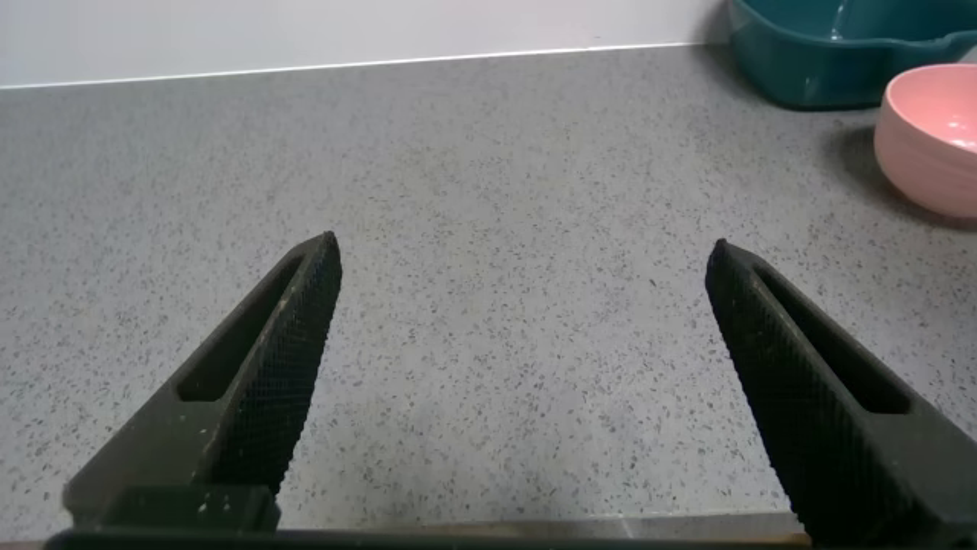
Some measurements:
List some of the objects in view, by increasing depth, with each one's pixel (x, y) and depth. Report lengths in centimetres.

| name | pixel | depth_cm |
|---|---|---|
| pink bowl | [925, 133] | 33.5 |
| teal plastic container | [800, 54] | 44.3 |

